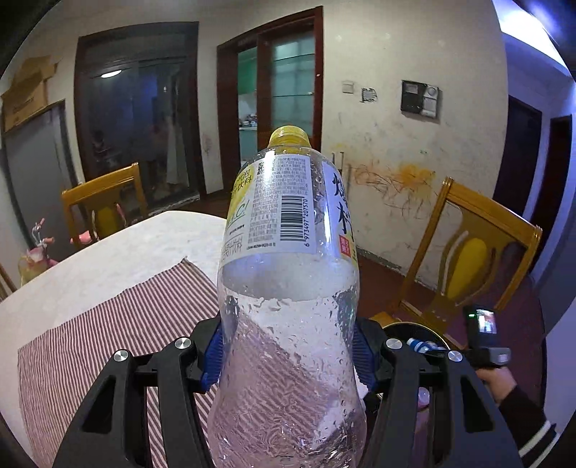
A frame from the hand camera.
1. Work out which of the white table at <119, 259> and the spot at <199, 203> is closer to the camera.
The white table at <119, 259>.
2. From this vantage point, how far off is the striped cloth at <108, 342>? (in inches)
11.2 inches.
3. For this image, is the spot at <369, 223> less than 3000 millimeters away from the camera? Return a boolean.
True
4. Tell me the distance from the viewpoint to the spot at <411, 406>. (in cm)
4.4 centimeters.
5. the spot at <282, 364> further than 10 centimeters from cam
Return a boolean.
False
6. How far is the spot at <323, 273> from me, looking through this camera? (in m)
0.086 meters.
